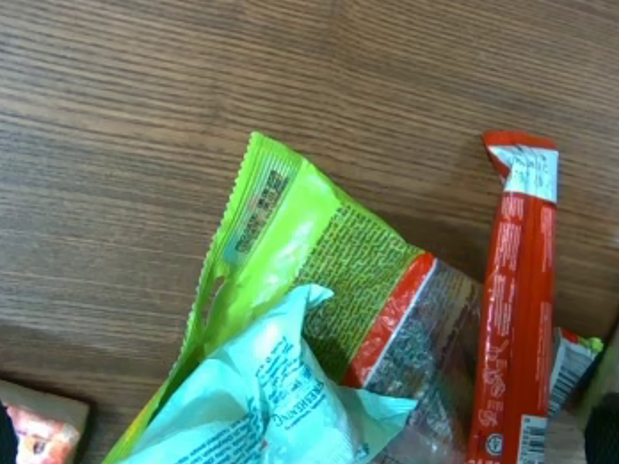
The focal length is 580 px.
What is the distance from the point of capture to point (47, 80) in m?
0.201

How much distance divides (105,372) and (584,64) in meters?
0.235

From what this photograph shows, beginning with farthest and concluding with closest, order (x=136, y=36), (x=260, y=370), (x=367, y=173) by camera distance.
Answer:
1. (x=367, y=173)
2. (x=136, y=36)
3. (x=260, y=370)

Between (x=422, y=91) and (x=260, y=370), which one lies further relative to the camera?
(x=422, y=91)

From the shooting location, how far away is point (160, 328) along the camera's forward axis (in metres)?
0.220

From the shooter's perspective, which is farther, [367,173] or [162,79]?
[367,173]

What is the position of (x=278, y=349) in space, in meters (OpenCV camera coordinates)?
(-0.010, 0.036, 0.178)

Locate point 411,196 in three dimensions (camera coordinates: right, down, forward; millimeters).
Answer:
(42, -15, 238)

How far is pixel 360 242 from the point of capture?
215 millimetres

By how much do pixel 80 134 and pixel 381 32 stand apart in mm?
121

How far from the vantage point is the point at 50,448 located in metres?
0.187

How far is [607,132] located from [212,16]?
0.177 metres

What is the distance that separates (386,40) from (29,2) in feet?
0.432

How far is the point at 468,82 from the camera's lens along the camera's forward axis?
238 mm

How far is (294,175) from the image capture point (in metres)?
0.212

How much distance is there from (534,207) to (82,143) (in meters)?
0.173

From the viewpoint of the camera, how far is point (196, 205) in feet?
0.716

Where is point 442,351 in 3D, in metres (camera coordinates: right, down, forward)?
(0.050, 0.045, 0.219)

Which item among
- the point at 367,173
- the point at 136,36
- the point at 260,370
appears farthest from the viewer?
the point at 367,173

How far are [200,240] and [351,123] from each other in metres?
0.075

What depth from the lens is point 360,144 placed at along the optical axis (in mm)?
230

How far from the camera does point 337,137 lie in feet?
0.747

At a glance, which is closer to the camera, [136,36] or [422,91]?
[136,36]
